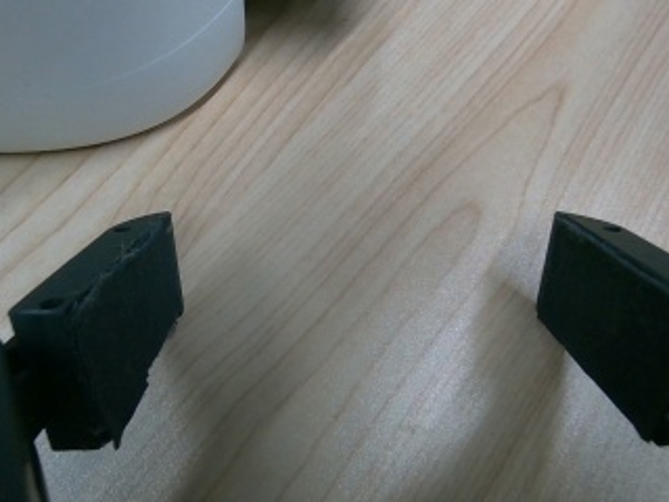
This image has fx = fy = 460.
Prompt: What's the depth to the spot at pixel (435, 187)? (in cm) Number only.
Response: 11.6

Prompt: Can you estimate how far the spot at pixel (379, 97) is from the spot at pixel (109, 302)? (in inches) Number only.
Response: 3.6

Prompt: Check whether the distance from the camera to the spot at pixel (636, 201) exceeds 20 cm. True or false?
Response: False.

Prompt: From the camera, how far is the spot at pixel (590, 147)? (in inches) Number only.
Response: 4.8

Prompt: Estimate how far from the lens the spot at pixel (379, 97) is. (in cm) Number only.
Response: 12.7

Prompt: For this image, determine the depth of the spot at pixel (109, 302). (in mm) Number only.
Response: 68

